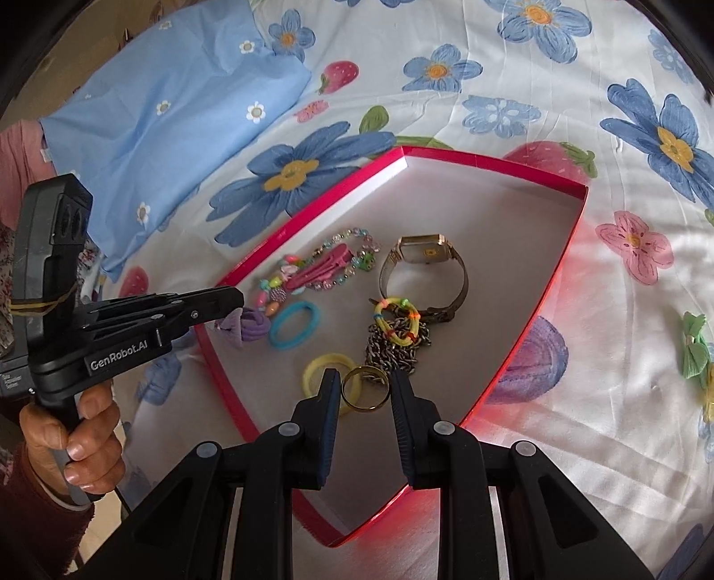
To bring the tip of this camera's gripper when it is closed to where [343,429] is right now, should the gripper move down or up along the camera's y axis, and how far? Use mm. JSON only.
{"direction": "down", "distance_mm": 29}

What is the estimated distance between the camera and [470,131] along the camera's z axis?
298 millimetres

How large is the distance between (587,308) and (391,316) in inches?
5.00

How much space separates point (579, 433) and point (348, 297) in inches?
6.66

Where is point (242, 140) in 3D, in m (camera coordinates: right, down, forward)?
(-0.253, -0.349, 0.466)

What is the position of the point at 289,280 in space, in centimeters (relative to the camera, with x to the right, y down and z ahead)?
(-5.7, -2.0, 21.1)

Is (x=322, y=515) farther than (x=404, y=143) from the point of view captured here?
No

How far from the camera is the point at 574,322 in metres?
0.13

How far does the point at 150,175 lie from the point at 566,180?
2.189 ft

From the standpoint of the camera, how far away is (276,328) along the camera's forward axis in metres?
0.20

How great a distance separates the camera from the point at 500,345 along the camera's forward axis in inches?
5.36

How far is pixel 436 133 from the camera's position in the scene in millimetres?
309

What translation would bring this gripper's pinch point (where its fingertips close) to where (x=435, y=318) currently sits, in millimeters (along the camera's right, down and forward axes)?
(41, -29, 24)

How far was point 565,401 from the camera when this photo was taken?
0.10 metres

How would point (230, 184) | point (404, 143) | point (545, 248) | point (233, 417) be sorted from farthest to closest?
point (230, 184) > point (404, 143) > point (545, 248) > point (233, 417)

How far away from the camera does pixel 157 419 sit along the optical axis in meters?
0.15

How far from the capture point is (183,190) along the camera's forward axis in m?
0.43

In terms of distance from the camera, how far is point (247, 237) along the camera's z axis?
0.28 metres

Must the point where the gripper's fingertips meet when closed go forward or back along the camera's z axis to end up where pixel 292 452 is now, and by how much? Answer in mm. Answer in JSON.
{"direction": "back", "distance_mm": 58}

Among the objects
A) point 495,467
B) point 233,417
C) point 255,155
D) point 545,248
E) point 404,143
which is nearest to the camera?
point 495,467

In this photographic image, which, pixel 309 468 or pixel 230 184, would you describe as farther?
pixel 230 184

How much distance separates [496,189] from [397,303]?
158 millimetres

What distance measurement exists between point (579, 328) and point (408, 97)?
426mm

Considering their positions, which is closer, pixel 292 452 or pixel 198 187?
pixel 292 452

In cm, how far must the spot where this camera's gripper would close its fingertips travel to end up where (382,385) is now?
1.9

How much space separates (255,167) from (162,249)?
21.0 cm

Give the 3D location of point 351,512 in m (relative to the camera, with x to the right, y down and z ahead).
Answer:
(-0.005, 0.101, 0.106)
